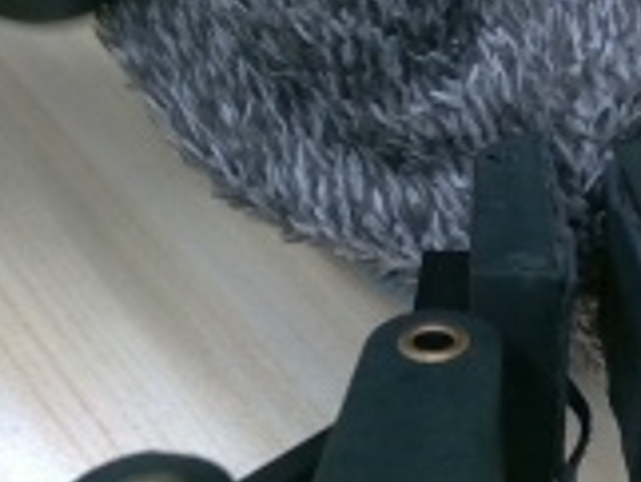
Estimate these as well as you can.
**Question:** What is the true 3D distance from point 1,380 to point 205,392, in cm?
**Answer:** 3.8 cm

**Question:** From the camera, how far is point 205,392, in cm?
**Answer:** 16.0 cm

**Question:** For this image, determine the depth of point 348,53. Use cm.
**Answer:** 9.5 cm

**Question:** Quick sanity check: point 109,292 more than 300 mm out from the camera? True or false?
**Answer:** False

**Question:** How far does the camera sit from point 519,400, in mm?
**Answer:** 74 mm

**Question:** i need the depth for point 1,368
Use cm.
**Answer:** 17.2 cm

